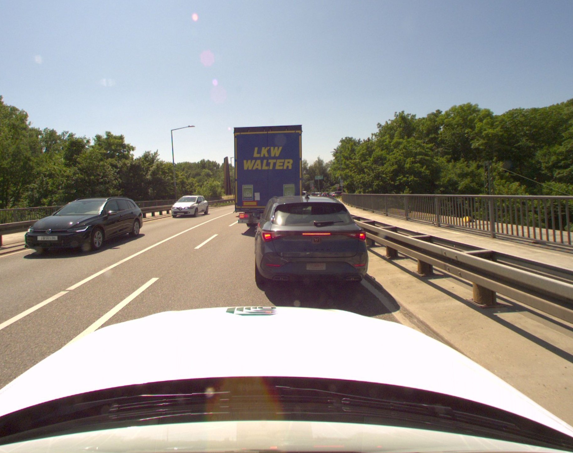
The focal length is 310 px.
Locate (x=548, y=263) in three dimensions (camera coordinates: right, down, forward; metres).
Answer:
(4.08, 0.53, 5.55)

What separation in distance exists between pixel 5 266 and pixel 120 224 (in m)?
3.36

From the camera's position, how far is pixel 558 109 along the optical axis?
57.3 meters

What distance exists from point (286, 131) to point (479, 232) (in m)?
6.67

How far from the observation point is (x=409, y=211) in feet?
40.4

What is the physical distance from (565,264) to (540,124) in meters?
70.3

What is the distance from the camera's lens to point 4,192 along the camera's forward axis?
33.3 meters

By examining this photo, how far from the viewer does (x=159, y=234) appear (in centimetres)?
1123

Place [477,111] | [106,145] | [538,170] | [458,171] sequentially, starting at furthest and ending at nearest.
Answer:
1. [477,111]
2. [538,170]
3. [458,171]
4. [106,145]

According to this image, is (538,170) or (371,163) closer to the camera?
(371,163)

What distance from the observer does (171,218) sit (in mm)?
19157

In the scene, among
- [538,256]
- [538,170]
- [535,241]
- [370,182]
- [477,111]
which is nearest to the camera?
[538,256]

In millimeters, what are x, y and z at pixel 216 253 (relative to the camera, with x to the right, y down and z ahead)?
(-1806, 666, 7750)

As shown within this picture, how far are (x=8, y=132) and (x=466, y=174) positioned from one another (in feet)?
253

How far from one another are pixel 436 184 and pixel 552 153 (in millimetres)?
19999

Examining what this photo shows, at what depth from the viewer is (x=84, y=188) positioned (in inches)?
1099

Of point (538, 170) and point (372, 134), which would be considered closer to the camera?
point (538, 170)

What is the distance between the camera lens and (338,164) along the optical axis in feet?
216

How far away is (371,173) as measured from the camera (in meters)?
45.4

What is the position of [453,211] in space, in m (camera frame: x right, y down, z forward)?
(4.62, -0.46, 9.34)

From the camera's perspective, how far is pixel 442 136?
59706 millimetres

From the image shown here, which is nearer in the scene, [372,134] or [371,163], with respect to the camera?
[371,163]

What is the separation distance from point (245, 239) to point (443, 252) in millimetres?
6701
